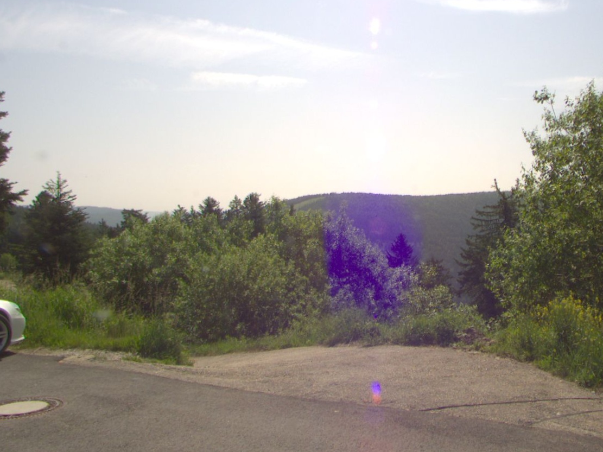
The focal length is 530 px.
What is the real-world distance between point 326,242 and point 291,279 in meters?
3.24

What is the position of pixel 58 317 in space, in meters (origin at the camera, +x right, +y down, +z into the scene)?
(-4.02, 1.49, 9.56)

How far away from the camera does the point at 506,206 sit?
57.6 metres

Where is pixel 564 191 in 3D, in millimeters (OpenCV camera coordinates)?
(5260, -676, 10104)

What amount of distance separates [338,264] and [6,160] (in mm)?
12056

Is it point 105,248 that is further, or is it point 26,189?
point 105,248

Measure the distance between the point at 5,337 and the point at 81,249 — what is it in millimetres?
24646

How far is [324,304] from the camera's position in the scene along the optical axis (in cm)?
1592

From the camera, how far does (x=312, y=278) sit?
719 inches

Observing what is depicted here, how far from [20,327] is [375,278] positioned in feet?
41.5

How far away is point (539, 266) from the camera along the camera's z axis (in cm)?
1106

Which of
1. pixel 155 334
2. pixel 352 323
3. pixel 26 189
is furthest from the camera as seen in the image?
pixel 26 189

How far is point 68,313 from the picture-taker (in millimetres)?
9938

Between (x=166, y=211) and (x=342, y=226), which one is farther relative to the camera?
(x=166, y=211)

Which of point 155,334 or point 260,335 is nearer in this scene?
point 155,334

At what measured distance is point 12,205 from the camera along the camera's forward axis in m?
20.8

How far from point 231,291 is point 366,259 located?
5.27 metres

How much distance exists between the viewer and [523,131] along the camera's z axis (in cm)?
1303

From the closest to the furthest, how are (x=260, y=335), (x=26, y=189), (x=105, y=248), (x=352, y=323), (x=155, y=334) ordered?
(x=155, y=334)
(x=352, y=323)
(x=260, y=335)
(x=26, y=189)
(x=105, y=248)

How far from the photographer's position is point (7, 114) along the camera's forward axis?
66.1ft

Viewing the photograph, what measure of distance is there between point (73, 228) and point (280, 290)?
62.3 feet

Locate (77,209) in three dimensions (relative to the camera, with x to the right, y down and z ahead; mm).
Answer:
(-12015, -874, 30934)

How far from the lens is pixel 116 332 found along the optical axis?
10.0 metres
